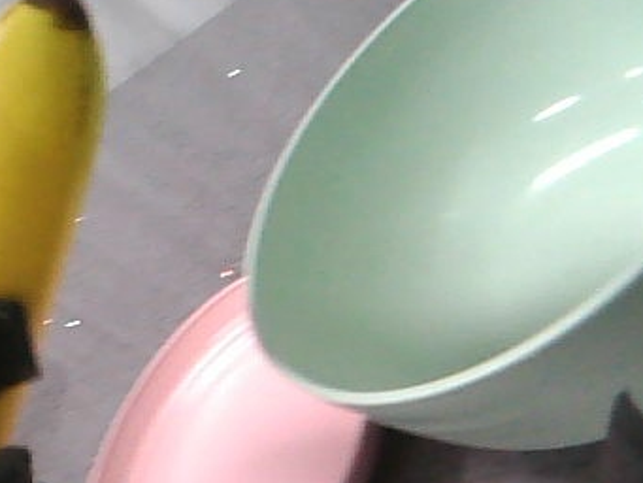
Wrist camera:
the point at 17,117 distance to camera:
20.8 cm
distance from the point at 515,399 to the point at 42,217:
12.1 cm
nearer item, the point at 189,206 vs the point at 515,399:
the point at 515,399
